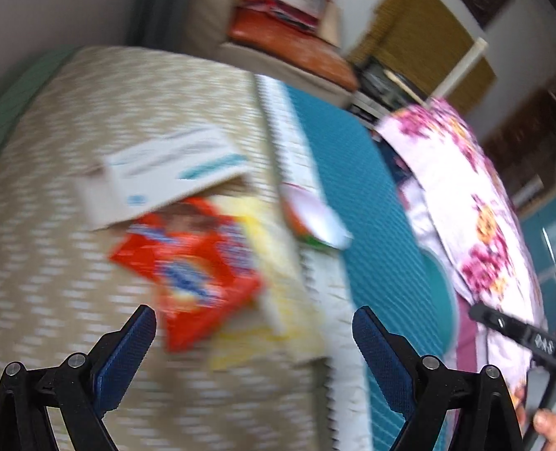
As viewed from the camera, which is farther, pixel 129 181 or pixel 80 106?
pixel 80 106

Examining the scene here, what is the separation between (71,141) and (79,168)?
0.04 metres

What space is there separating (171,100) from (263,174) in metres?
0.14

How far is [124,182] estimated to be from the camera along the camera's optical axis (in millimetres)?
152

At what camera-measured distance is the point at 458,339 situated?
444 mm

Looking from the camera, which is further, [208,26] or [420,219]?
[208,26]

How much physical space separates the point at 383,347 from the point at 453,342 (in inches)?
18.54

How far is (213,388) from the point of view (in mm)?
133

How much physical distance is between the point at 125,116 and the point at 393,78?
1494 mm

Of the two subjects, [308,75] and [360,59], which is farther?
[360,59]

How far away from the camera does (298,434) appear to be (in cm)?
14.1

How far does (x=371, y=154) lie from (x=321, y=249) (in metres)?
0.25

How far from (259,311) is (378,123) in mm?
1633

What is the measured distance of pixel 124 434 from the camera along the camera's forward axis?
0.09m

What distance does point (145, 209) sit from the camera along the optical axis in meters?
0.15

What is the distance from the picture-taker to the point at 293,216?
0.710 ft

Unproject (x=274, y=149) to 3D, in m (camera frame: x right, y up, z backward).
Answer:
(-0.003, 0.085, -0.278)

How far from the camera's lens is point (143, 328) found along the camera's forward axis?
8.7cm

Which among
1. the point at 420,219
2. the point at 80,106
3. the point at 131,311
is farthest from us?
the point at 420,219

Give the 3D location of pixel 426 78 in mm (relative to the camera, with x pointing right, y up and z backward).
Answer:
(1113, 1084, -1414)

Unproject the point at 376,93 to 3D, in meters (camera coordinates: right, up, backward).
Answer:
(0.675, 0.883, -1.449)

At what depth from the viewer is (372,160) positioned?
1.295 ft

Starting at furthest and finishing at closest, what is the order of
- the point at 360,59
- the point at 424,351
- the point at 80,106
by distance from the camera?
the point at 360,59 → the point at 424,351 → the point at 80,106
